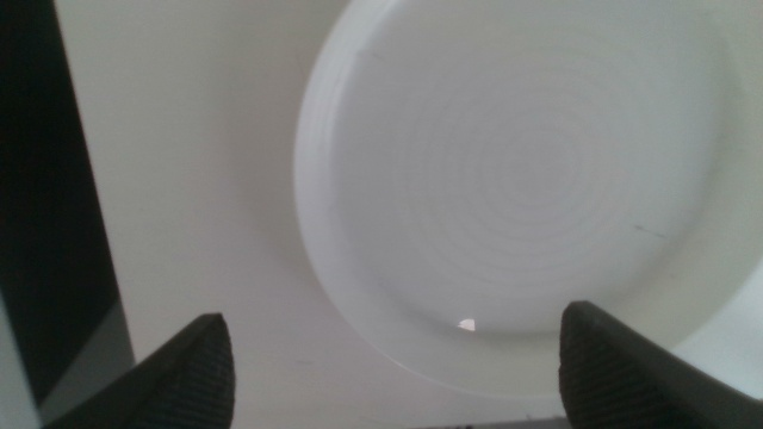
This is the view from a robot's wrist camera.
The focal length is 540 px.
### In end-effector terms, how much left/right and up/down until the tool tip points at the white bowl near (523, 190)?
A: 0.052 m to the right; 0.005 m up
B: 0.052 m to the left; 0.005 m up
A

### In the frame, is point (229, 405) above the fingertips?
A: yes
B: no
B

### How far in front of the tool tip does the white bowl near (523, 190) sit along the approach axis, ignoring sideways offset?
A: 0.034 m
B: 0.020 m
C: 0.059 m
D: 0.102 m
D

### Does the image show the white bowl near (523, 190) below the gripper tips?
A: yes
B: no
B

